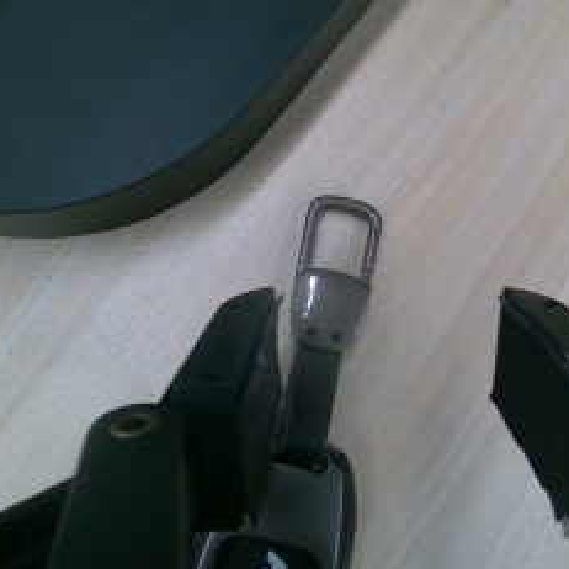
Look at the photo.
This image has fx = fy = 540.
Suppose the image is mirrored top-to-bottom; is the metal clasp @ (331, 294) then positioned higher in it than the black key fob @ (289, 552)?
no
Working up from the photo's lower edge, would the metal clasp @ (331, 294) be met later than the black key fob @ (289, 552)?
yes
